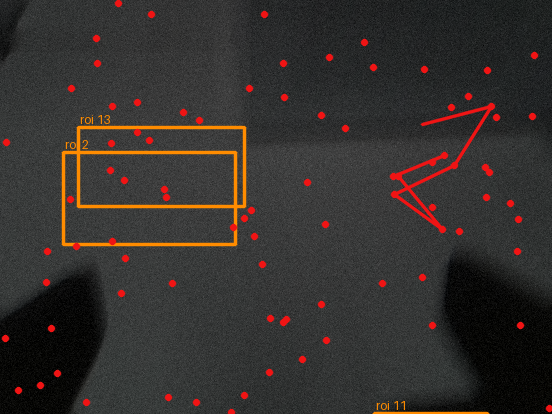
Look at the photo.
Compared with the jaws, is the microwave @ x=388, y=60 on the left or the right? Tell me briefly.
Confirmed: right.
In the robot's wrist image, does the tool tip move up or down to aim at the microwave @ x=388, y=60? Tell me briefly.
Move up in the image.
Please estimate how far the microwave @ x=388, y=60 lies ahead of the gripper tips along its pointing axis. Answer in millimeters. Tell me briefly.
394mm from the fingertips.
